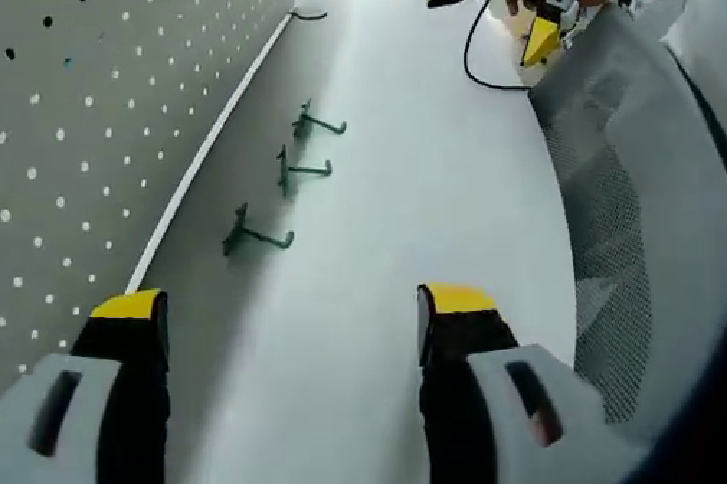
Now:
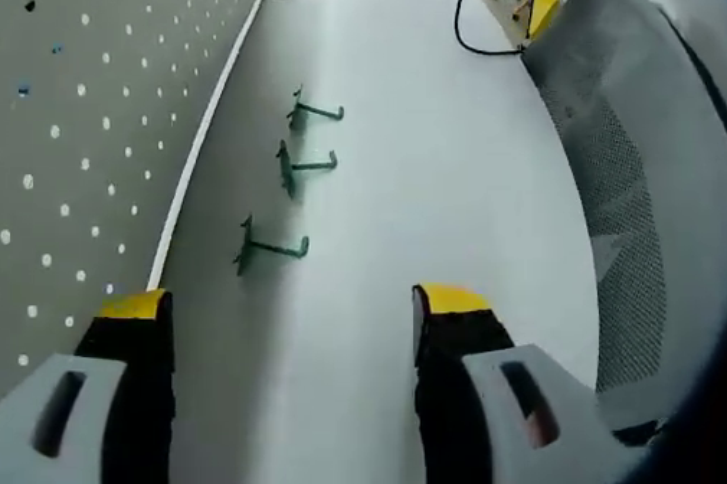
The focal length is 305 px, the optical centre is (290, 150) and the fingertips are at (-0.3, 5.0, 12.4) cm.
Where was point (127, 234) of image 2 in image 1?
[116, 232]
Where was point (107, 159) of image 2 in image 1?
[105, 164]
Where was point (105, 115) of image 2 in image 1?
[108, 126]
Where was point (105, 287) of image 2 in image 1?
[88, 276]
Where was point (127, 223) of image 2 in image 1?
[117, 223]
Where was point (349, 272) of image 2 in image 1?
[329, 267]
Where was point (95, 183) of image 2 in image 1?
[92, 184]
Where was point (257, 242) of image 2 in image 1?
[247, 229]
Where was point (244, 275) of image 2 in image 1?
[230, 257]
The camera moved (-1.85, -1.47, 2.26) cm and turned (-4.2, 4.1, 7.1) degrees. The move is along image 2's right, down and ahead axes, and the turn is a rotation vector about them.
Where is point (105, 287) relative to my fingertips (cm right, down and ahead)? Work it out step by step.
Match in image 1: (88, 276)
Lens distortion: too large to triangulate
Estimated depth ≈ 13.7 cm
Right of the camera ≈ -10.5 cm
Down from the camera ≈ 7.8 cm
From the fingertips = (right, down, depth) - fingertips = (-10.5, 7.8, 13.7) - (-0.3, 5.0, 12.4) = (-10.2, 2.8, 1.3) cm
Between the fingers? no
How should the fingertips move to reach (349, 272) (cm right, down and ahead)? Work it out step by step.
Match in image 1: (329, 267)
Lens distortion: small
With the camera's turn undone = (329, 267) rotated by (4.2, -4.1, -7.1) degrees = (319, 237)
Shift in y = 237 - 272 = -35 px
Pixels from centre = 237 - 150 = 87 px
Depth = (focal length × move down - pixels from centre × move ahead) / shift = (305 × (-1.47) - 87 × 2.26) / (-35) = (-448.35 - 196.62) / (-35) = -644.97 / (-35) = 18.4 cm
Right of the camera ≈ 3.8 cm
Down from the camera ≈ 7.9 cm
From the fingertips = (right, down, depth) - fingertips = (3.8, 7.9, 18.4) - (-0.3, 5.0, 12.4) = (4.1, 2.9, 6.0) cm
Between the fingers? no
